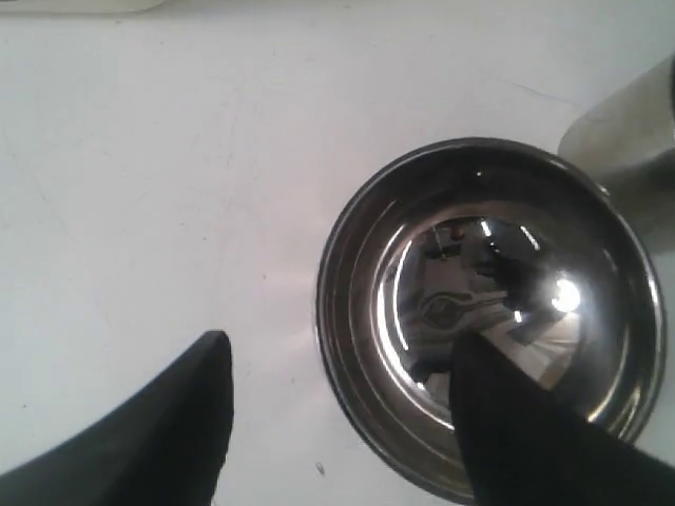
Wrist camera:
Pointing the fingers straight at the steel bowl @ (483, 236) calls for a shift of five centimetres right and zero centimetres up.
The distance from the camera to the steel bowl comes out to nineteen centimetres.
